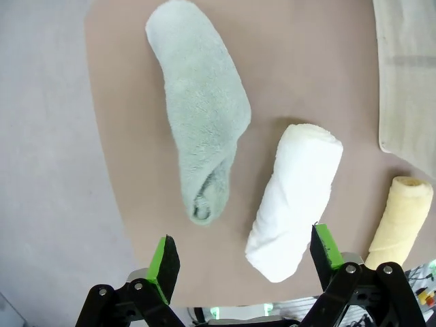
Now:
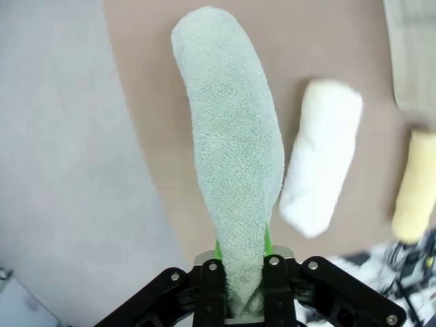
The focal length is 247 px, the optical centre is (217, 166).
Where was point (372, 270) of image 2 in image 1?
hidden
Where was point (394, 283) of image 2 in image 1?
[362, 320]
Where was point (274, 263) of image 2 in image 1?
on the gripper
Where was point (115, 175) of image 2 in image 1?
[89, 184]
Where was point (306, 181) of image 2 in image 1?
[274, 230]
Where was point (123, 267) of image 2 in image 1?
[92, 277]
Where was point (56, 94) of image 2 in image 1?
[38, 95]
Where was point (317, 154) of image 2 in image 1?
[287, 204]
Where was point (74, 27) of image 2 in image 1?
[63, 29]
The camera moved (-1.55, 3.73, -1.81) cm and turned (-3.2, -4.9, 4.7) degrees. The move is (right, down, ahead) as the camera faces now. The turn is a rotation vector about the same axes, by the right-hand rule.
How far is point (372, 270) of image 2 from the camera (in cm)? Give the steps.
In image 1: hidden, so can't triangulate
Estimated depth ≈ 70.1 cm
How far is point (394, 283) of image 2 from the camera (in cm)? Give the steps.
In image 1: (362, 320)
Lens distortion: too large to triangulate
Estimated depth ≈ 62.9 cm
